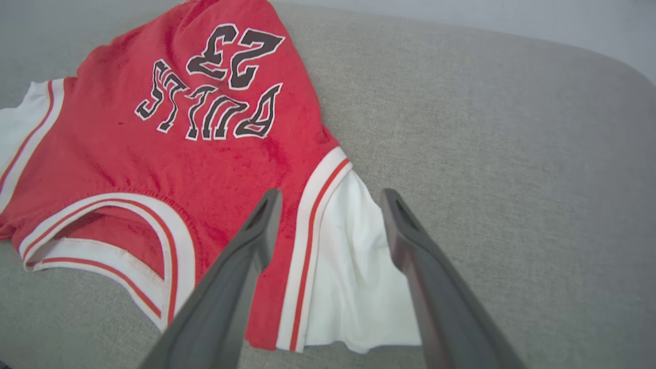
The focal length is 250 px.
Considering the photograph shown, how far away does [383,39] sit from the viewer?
303mm

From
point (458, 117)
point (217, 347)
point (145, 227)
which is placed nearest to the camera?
point (217, 347)

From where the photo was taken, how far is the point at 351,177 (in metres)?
0.172

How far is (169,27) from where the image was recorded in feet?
0.968

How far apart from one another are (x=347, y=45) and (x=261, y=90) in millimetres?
129

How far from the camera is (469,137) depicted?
21.8 cm

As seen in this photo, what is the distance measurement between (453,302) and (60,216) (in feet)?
0.906

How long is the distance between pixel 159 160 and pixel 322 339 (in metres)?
0.194

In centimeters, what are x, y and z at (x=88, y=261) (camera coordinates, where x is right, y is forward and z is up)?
(-18.1, 18.3, -6.1)

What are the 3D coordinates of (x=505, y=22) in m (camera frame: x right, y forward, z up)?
(0.336, 0.452, 0.300)

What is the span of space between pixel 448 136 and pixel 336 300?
166 millimetres

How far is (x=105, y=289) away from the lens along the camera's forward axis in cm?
17.4

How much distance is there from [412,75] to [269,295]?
248mm

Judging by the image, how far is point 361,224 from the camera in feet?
0.538

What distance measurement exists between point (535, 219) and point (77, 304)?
13.53 inches

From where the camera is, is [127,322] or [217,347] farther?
[127,322]

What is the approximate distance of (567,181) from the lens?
0.648 feet

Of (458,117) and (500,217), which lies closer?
(500,217)

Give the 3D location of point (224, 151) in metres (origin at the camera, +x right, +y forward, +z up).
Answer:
(-0.085, 0.209, 0.026)

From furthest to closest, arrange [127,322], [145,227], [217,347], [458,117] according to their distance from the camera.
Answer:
[458,117] → [145,227] → [127,322] → [217,347]

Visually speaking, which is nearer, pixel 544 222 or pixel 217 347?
pixel 217 347

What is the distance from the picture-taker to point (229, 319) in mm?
61

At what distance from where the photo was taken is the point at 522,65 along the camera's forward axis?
0.913ft
